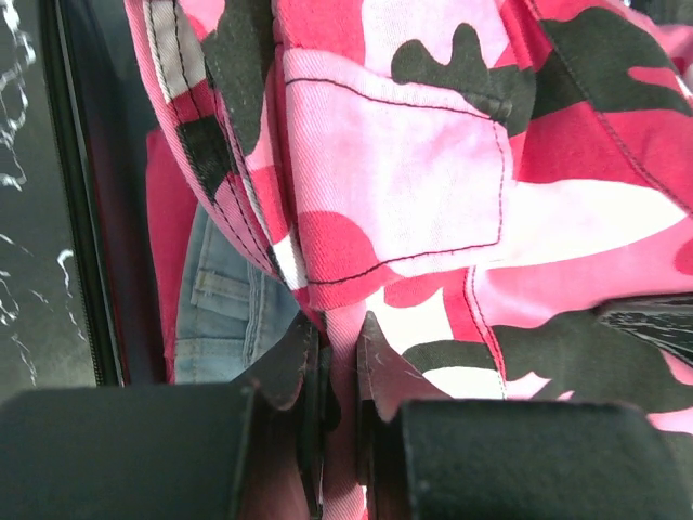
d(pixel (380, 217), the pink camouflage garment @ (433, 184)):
0.031 metres
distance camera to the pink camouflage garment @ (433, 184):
0.147 metres
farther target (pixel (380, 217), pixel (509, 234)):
Pixel (509, 234)
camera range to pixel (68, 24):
0.267 metres
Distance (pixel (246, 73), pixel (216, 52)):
0.008 metres
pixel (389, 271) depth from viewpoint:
0.130 metres
